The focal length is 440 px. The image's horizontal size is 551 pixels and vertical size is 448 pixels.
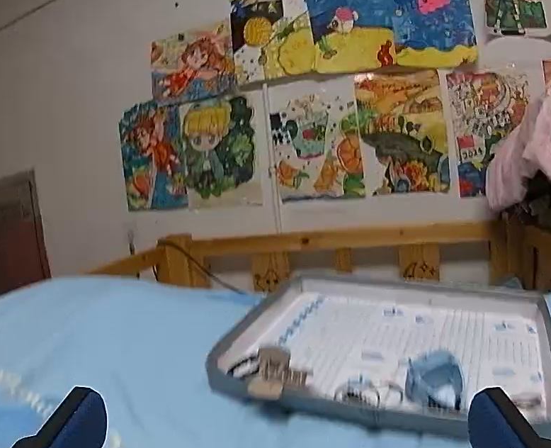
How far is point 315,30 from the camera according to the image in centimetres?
125.3

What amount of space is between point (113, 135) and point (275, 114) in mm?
605

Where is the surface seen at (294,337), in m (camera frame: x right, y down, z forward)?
(0.022, 0.135, 0.512)

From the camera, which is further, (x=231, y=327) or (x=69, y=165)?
(x=69, y=165)

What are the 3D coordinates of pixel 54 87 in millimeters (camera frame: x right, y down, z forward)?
(-882, -567, 1539)

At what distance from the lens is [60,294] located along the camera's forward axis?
59.8 cm

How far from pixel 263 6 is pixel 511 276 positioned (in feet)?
3.675

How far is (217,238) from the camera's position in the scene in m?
1.387

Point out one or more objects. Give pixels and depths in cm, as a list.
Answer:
- blue watch (434, 378): 36.6 cm

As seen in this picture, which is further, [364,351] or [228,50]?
[228,50]

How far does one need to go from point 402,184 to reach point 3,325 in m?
1.085

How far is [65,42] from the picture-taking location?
59.16 inches

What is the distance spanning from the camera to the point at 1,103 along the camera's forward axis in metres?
1.632

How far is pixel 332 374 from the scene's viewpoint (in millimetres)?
436

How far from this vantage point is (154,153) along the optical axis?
1450 mm

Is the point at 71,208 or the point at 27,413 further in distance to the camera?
the point at 71,208

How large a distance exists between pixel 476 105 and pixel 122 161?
118.4cm

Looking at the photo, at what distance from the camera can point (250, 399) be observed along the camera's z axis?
418mm
